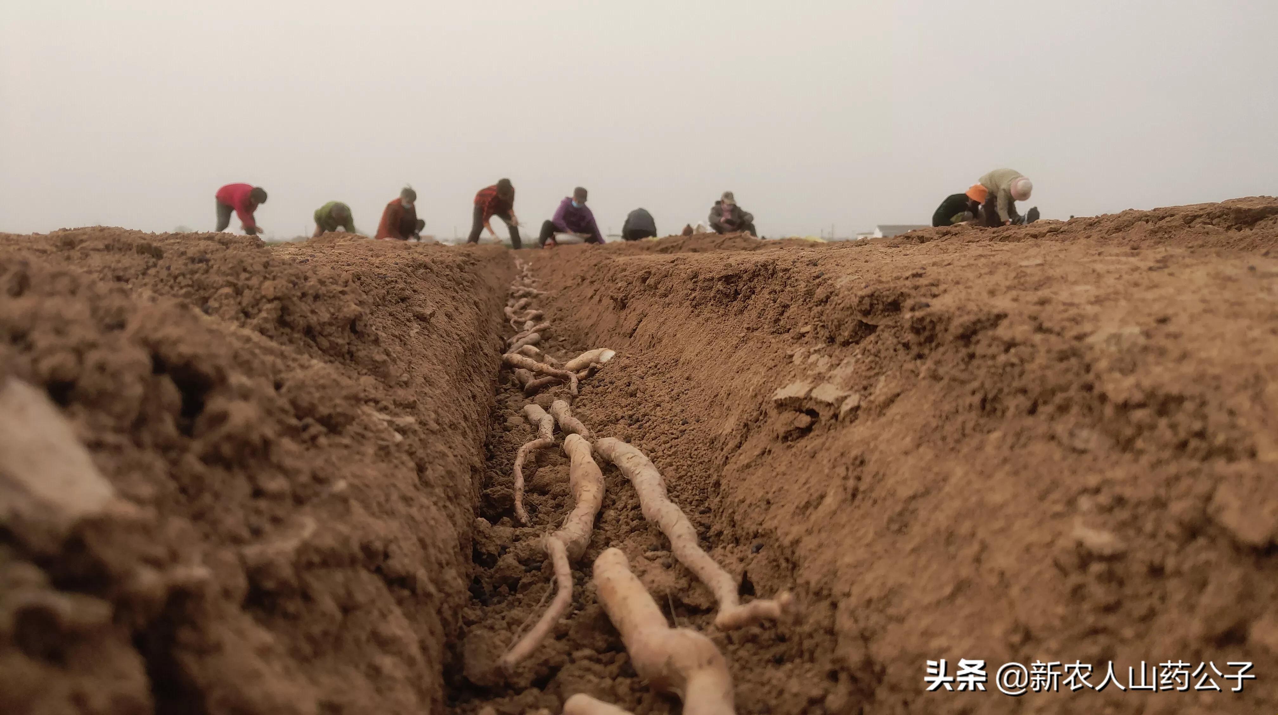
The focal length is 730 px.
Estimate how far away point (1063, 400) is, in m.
0.592
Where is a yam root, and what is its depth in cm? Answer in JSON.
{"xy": [565, 543], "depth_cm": 79.3}
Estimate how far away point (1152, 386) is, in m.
0.544
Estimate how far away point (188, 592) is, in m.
0.431
